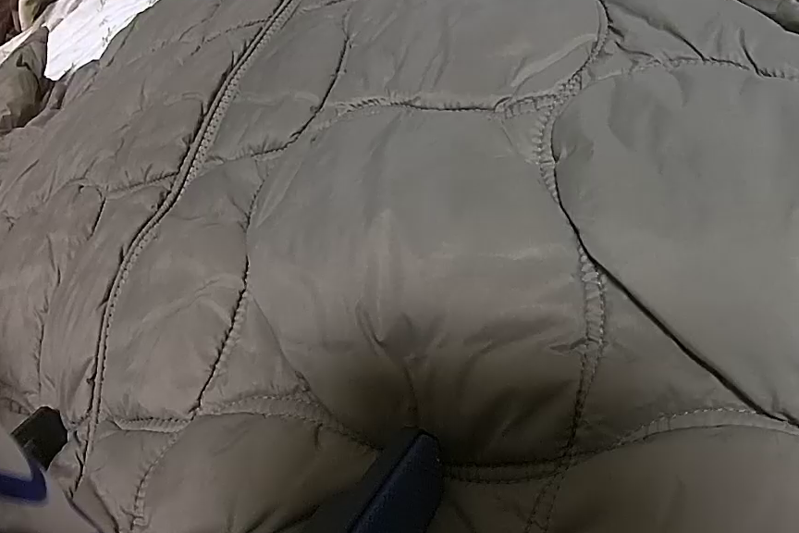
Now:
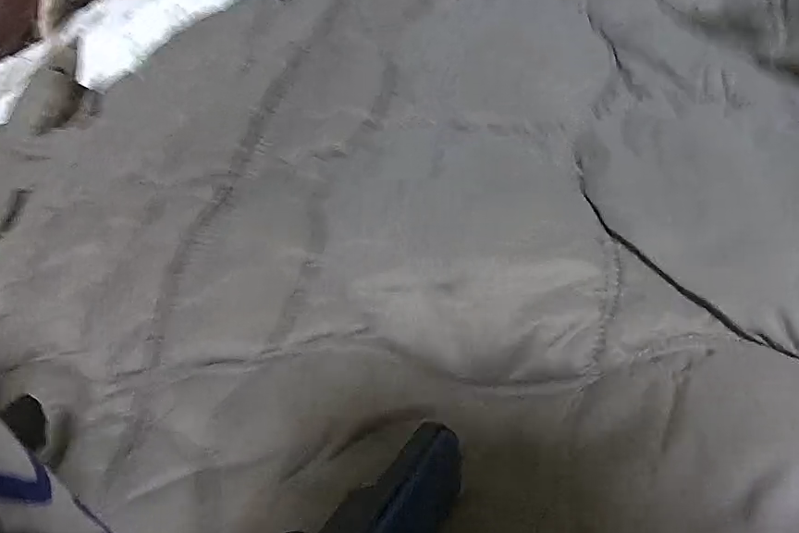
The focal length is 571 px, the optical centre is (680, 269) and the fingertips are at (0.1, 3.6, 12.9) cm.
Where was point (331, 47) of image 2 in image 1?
[289, 23]
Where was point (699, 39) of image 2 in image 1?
out of view
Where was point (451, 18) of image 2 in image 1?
out of view
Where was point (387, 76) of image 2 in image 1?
[344, 52]
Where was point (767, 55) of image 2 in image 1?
[795, 18]
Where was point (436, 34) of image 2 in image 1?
[402, 0]
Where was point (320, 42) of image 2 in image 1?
[278, 17]
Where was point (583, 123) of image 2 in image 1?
[562, 92]
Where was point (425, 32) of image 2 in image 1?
out of view
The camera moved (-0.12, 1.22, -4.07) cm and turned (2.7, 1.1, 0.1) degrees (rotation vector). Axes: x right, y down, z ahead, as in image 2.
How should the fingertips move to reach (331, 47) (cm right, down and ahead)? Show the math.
In image 1: (289, 23)
Lens distortion: too large to triangulate
Depth ≈ 23.5 cm
Right of the camera ≈ -17.8 cm
Down from the camera ≈ -11.3 cm
From the fingertips = (right, down, depth) − fingertips = (-17.8, -11.3, 23.5) − (0.1, 3.6, 12.9) = (-17.9, -14.9, 10.6) cm
Between the fingers? no
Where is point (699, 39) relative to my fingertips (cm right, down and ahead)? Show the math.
In image 1: out of view, so can't triangulate
Depth ≈ 21.3 cm
Right of the camera ≈ 0.7 cm
Down from the camera ≈ -9.1 cm
From the fingertips = (right, down, depth) − fingertips = (0.7, -9.1, 21.3) − (0.1, 3.6, 12.9) = (0.6, -12.7, 8.4) cm
Between the fingers? no
